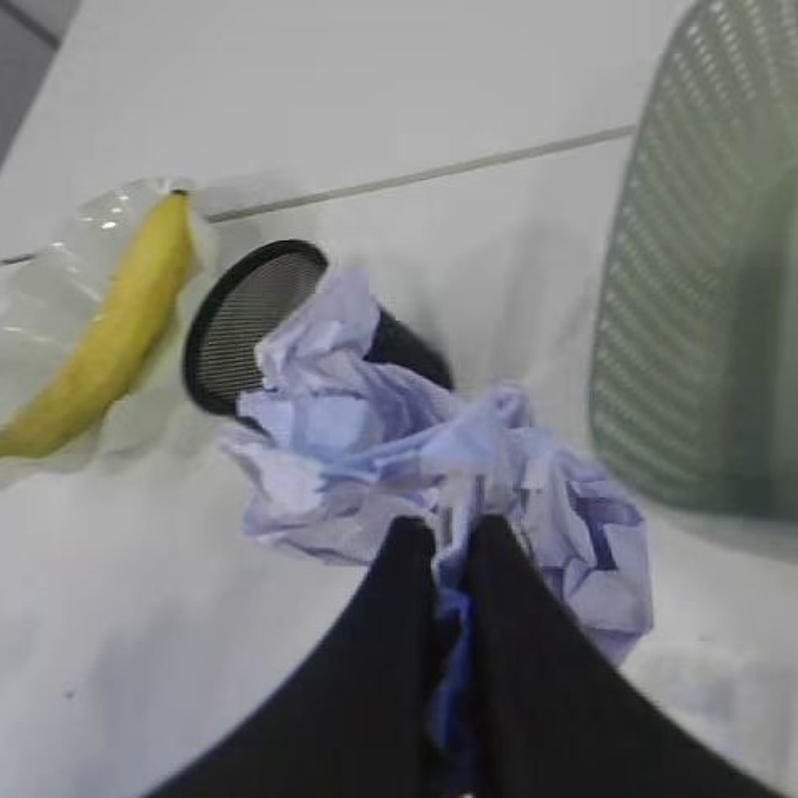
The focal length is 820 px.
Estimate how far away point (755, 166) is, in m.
0.35
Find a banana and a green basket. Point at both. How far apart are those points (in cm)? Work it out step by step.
Banana: at (107, 334), depth: about 53.6 cm
Green basket: at (783, 301), depth: about 33.3 cm
Difference in the image plane: about 35.8 cm
Depth difference = 53.6 - 33.3 = 20.3 cm
Straight-line distance = sqrt(difference in the image plane^2 + depth difference^2) = sqrt(35.8^2 + 20.3^2) = 41.2 cm
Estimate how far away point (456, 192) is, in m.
0.47
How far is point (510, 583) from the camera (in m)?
0.09
